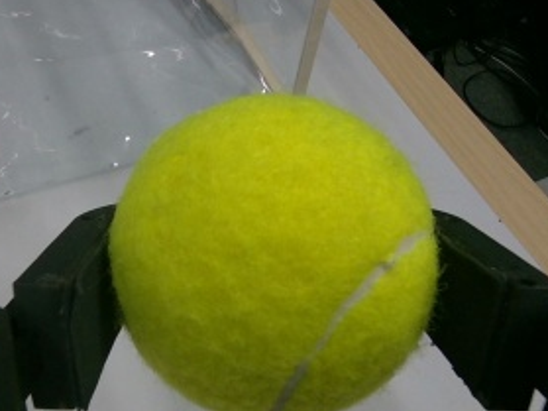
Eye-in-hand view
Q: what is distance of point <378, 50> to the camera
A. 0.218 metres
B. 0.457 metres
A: B
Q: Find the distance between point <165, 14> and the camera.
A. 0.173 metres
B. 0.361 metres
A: B
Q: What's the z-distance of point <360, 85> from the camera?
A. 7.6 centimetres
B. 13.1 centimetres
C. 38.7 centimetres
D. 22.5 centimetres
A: C
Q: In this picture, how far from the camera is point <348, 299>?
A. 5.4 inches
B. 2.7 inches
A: B
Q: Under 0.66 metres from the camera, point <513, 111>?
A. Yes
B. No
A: B
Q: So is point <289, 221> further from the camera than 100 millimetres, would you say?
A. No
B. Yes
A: A
